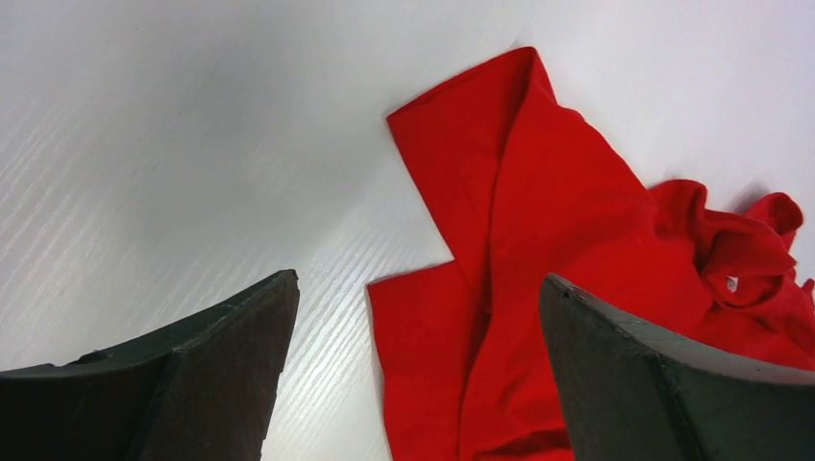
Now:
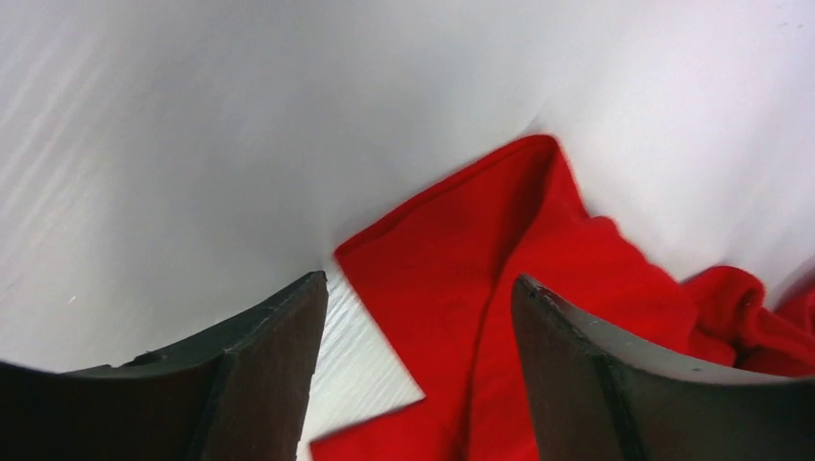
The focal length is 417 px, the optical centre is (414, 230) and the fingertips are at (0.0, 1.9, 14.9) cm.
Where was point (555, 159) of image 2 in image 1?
[535, 64]
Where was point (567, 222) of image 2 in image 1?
[546, 104]
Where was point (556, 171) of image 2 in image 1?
[536, 72]
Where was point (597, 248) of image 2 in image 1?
[570, 130]
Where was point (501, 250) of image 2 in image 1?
[501, 131]
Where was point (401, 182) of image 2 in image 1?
[427, 74]
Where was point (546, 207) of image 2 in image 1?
[529, 96]
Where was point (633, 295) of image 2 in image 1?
[606, 182]
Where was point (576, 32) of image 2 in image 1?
out of view
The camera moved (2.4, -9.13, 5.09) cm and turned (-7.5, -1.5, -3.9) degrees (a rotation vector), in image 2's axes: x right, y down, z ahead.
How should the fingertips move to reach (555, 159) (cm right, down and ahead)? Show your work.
Match in image 1: (535, 64)
Lens distortion: small
Without the rotation = (535, 64) rotated by (7.5, 1.5, 3.9) degrees = (569, 5)
Disparity in y = 5 - 159 = -154 px
Pixels from centre = 5 - 230 = -225 px
Depth = (focal length * move down - pixels from centre * move ahead) / disparity = (417 * (-9.13) - (-225) * 5.09) / (-154) = (-3807.21 - (-1145.25)) / (-154) = -2661.96 / (-154) = 17.3 cm
Right of the camera = (x - centre x) * depth / focal length = (555 - 414) * 17.3 / 417 = 5.8 cm
Down from the camera = (y - centre y) * depth / focal length = (159 - 230) * 17.3 / 417 = -2.9 cm
From the fingertips = (right, down, depth) - fingertips = (5.8, -2.9, 17.3) - (0.0, 1.9, 14.9) = (5.8, -4.8, 2.4) cm
Is that point where the fingertips would close? no
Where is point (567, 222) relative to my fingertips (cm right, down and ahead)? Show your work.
Match in image 1: (546, 104)
Lens distortion: small
Without the rotation = (546, 104) rotated by (7.5, 1.5, 3.9) degrees = (576, 51)
Disparity in y = 51 - 222 = -171 px
Pixels from centre = 51 - 230 = -179 px
Depth = (focal length * move down - pixels from centre * move ahead) / disparity = (417 * (-9.13) - (-179) * 5.09) / (-171) = (-3807.21 - (-911.11)) / (-171) = -2896.1 / (-171) = 16.9 cm
Right of the camera = (x - centre x) * depth / focal length = (567 - 414) * 16.9 / 417 = 6.2 cm
Down from the camera = (y - centre y) * depth / focal length = (222 - 230) * 16.9 / 417 = -0.3 cm
From the fingertips = (right, down, depth) - fingertips = (6.2, -0.3, 16.9) - (0.0, 1.9, 14.9) = (6.2, -2.2, 2.0) cm
Is that point where the fingertips would close? no
